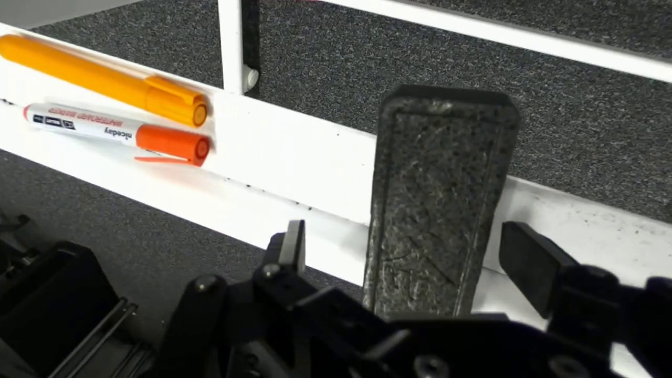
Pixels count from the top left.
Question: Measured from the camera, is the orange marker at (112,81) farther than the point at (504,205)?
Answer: Yes.

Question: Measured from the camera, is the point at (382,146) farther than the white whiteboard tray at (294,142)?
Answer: No.

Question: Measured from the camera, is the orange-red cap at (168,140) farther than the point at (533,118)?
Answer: No.

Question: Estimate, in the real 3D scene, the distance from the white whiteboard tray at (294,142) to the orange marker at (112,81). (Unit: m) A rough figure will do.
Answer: About 0.11 metres.

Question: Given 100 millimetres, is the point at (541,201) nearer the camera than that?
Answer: No.

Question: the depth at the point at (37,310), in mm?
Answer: It's roughly 2052 millimetres from the lens.

